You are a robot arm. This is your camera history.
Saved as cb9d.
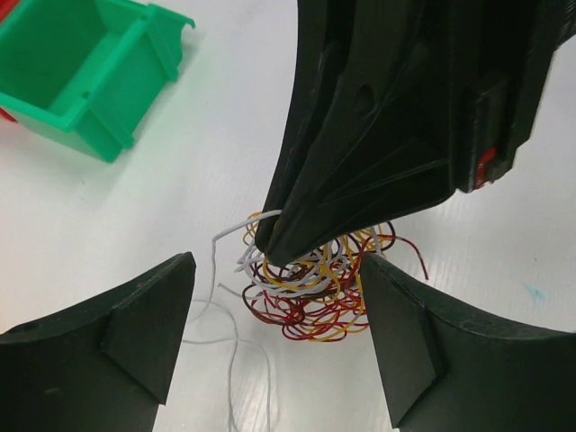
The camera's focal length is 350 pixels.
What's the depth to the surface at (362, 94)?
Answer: 10 cm
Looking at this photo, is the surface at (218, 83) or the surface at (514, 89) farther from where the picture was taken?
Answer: the surface at (218, 83)
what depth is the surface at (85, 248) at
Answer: 32 cm
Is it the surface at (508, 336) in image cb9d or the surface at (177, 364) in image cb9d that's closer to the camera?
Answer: the surface at (508, 336) in image cb9d
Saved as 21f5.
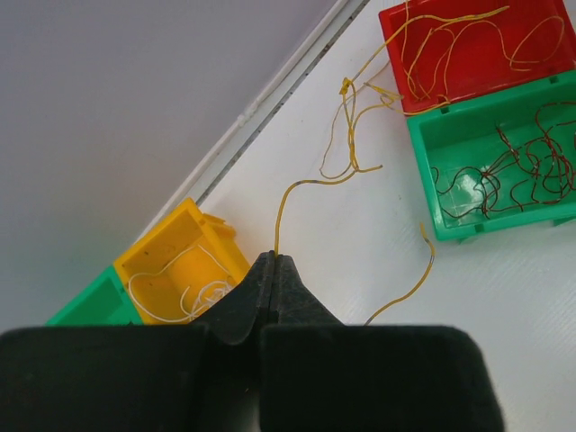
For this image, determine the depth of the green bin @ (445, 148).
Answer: 38 cm
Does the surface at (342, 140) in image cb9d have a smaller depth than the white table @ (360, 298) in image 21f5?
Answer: yes
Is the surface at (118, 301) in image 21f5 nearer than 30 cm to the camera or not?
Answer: no
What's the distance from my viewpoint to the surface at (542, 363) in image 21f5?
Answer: 33 cm
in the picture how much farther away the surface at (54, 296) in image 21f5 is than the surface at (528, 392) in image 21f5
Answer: 12 cm
